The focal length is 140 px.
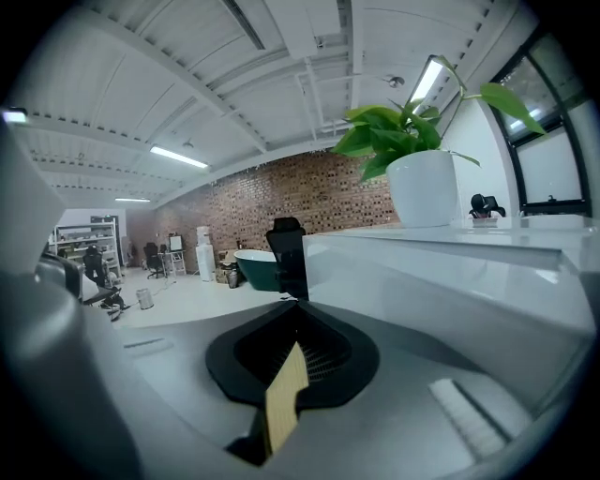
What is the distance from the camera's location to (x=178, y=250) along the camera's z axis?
3419 mm

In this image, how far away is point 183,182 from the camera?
3.492 m

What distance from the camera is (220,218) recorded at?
3160 millimetres

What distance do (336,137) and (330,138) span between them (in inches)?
4.21

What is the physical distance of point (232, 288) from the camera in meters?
2.464

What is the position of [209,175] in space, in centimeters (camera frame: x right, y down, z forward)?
(-234.0, -153.2, 318.0)

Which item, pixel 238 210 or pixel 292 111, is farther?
pixel 238 210

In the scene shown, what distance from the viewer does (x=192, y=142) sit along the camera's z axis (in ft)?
6.830

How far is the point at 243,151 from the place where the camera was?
282.2 centimetres

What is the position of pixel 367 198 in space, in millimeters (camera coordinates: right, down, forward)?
(1171, -634, 2296)

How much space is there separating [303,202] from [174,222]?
168.90 inches

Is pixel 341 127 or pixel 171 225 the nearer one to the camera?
pixel 341 127

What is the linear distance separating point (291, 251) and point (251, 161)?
2364 millimetres

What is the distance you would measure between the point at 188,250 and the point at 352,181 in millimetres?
4621

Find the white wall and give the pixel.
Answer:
(489, 161)

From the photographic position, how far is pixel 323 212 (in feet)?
8.245

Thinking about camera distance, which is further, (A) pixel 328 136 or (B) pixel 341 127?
(A) pixel 328 136

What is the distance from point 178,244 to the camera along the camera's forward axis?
3441 millimetres
